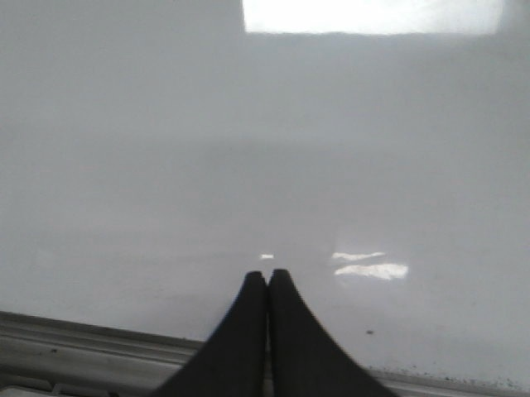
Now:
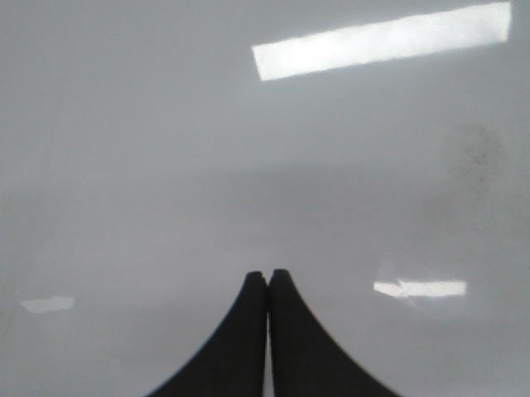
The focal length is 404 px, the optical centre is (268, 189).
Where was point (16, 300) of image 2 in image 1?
out of view
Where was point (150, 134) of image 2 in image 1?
out of view
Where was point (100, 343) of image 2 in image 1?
[13, 153]
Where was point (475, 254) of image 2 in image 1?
[489, 95]
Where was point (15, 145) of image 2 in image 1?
out of view
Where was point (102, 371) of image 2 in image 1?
[11, 187]
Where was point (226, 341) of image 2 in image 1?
on the gripper
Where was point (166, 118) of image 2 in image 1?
out of view
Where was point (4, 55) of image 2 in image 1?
out of view
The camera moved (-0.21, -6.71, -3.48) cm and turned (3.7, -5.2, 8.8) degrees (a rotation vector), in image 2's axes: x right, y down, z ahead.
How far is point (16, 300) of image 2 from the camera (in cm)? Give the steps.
Same point in image 1: out of view, so can't triangulate
Depth by eye ~ 21.8 cm
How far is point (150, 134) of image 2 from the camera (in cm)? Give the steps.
Same point in image 1: out of view, so can't triangulate
Depth by eye ~ 21.7 cm
